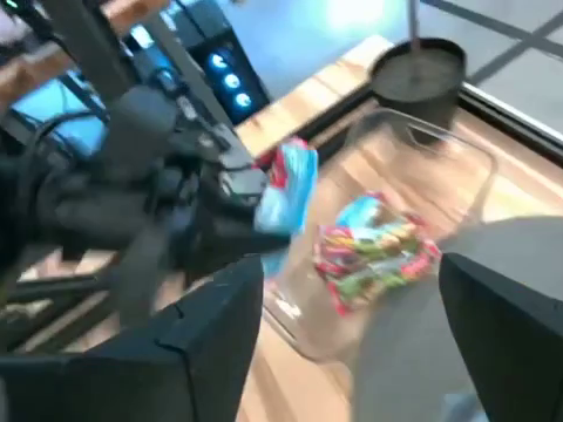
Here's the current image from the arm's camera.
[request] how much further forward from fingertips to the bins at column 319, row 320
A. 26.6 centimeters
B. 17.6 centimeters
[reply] A
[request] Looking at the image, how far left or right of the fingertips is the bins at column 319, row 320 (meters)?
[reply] left by 0.017 meters
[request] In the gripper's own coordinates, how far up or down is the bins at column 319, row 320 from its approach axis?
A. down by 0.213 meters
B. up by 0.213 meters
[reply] A
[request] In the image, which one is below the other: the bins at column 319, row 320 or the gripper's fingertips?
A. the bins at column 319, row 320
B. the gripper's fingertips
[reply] A
